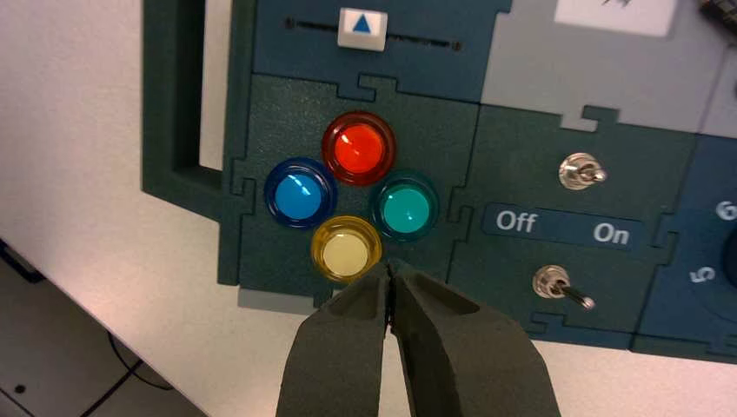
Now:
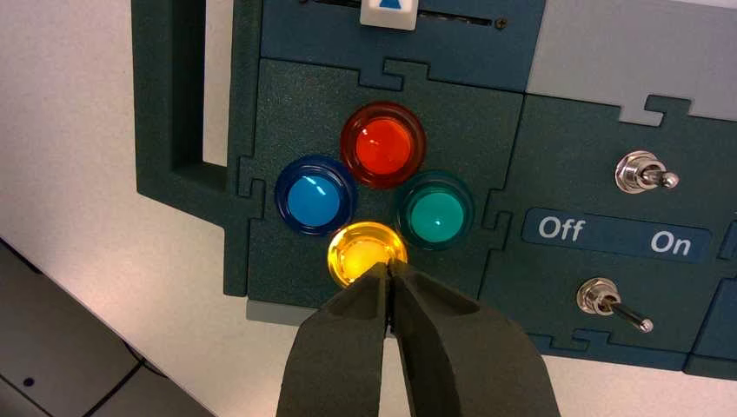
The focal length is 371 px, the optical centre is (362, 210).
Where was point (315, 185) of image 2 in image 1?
[300, 183]
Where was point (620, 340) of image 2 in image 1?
[573, 321]
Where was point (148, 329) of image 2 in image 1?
[143, 328]
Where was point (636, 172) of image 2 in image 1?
[576, 170]
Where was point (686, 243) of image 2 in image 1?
[623, 233]
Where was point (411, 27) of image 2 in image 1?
[381, 48]
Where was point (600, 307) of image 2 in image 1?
[552, 290]
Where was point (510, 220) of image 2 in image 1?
[471, 214]
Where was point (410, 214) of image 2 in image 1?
[383, 208]
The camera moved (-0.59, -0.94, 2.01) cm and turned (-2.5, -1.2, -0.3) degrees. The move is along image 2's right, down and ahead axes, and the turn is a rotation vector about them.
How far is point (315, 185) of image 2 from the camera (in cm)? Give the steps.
Match in image 1: (300, 183)
Lens distortion: small
Without the rotation = (300, 183) rotated by (2.5, 1.2, 0.3) degrees = (308, 166)
Shift in y = 166 − 185 = -19 px
Pixels from centre = 166 − 210 = -44 px
Depth = (focal length × move down − pixels from centre × move ahead) ÷ shift = (371 × (-0.94) − (-44) × 2.01) ÷ (-19) = (-348.74 − (-88.44)) ÷ (-19) = -260.3 ÷ (-19) = 13.7 cm
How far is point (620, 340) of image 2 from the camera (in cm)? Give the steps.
Match in image 1: (573, 321)
Lens distortion: small
Without the rotation = (573, 321) rotated by (2.5, 1.2, 0.3) degrees = (580, 306)
Shift in x = 580 − 620 = -40 px
Pixels from centre = 580 − 362 = 218 px
Depth = (focal length × move right − pixels from centre × move ahead) ÷ shift = (371 × (-0.59) − 218 × 2.01) ÷ (-40) = (-218.89 − 438.18) ÷ (-40) = -657.07 ÷ (-40) = 16.4 cm
